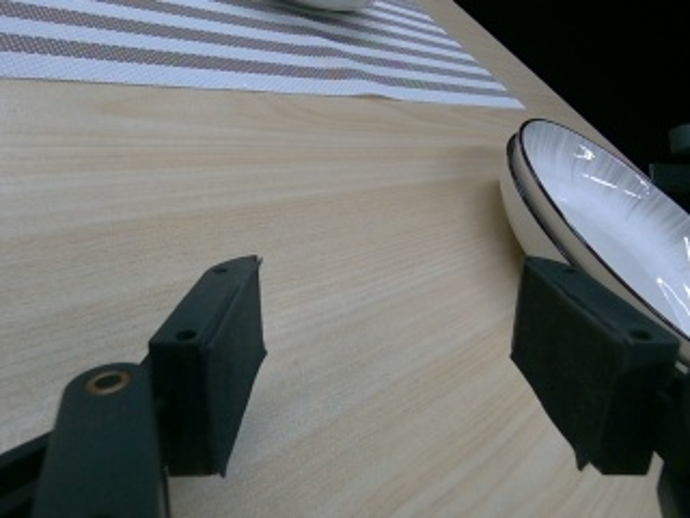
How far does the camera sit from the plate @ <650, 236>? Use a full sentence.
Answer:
From the lens, the plate @ <650, 236> is about 30.8 centimeters away.
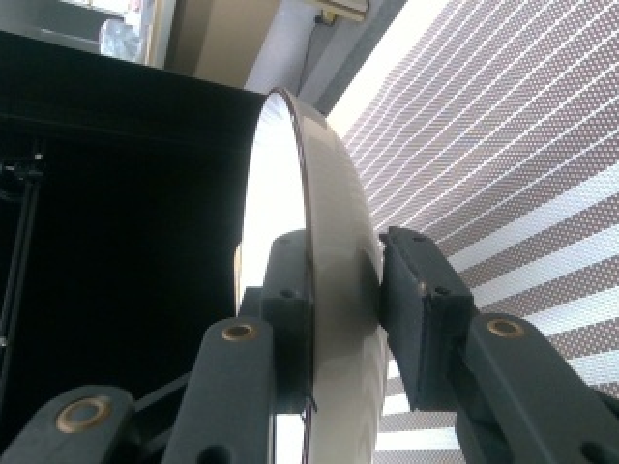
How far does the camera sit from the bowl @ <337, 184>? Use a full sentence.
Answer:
From the lens, the bowl @ <337, 184> is about 10.6 centimeters away.
